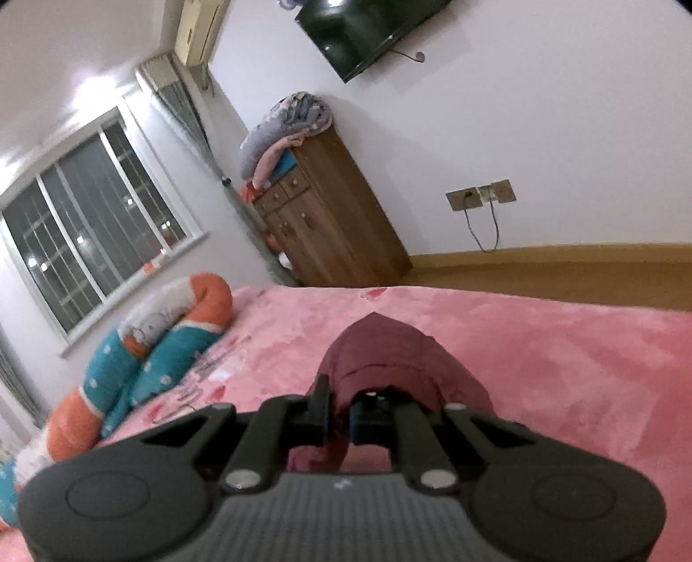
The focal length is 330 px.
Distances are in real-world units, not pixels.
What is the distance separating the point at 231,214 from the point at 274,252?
42.2 cm

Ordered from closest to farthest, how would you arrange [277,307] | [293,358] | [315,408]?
[315,408] < [293,358] < [277,307]

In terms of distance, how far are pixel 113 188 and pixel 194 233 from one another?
76.6cm

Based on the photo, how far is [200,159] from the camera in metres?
2.058

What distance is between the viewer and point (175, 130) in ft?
6.395

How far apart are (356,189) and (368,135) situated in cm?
28.8

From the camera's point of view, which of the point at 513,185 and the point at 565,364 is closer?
the point at 565,364

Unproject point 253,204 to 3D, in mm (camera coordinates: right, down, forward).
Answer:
(-610, -513, 2090)

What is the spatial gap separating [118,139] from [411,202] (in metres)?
2.186

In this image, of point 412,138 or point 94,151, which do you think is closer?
point 412,138

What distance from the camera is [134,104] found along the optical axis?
184.9 cm

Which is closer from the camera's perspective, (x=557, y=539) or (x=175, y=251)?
(x=557, y=539)

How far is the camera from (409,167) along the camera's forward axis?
1356 mm

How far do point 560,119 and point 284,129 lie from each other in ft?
3.539

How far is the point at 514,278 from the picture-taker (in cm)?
116.0

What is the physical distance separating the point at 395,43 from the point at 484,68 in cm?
35.0

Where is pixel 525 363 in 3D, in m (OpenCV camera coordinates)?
(0.144, 0.064, 0.230)

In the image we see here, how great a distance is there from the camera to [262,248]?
91.50 inches

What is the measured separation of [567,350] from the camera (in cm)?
21.4

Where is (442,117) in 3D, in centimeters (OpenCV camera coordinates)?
(35.4, -60.7, 107.6)

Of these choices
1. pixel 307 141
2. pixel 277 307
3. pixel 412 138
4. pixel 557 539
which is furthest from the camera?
pixel 307 141

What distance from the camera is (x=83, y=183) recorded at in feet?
5.924

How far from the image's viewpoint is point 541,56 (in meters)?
0.666
